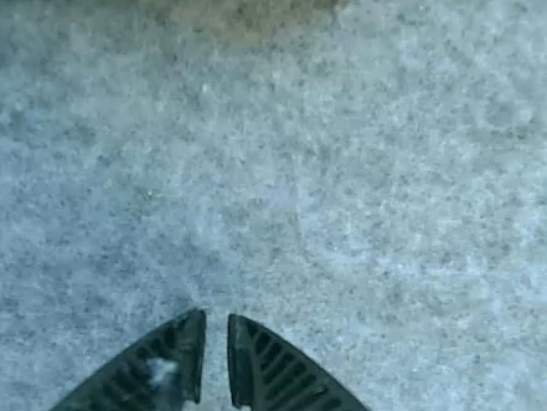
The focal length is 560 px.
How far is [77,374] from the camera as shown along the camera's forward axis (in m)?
0.126

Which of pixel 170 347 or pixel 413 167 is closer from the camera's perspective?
pixel 170 347

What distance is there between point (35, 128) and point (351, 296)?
3.38 inches

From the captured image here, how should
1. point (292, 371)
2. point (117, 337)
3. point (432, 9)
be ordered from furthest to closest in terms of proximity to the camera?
point (432, 9)
point (117, 337)
point (292, 371)

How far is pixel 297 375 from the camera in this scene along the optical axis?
0.103 metres

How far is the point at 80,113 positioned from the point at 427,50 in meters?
0.089

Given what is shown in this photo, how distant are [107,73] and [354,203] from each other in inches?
2.68

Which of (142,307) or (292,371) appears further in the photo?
(142,307)

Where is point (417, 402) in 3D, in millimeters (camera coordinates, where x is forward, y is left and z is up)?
(136, -35, -48)

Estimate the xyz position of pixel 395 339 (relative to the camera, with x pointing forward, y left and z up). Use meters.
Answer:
(0.138, -0.030, -0.033)

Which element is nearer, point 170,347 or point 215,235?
point 170,347

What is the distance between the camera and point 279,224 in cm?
13.7

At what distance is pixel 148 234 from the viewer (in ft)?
0.433

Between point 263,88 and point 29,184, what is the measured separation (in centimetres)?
6.1

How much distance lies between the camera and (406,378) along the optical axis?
13.7cm

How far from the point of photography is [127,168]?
5.25 inches

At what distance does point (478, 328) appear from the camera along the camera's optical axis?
0.462 feet

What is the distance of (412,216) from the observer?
142 mm

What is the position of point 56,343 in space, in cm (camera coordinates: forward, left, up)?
(12.6, 5.0, -3.1)

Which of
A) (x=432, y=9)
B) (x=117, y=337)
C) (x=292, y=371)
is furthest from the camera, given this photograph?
(x=432, y=9)

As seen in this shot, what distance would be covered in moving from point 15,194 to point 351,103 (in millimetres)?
84

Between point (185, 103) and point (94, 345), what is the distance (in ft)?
0.201

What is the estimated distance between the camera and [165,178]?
134mm
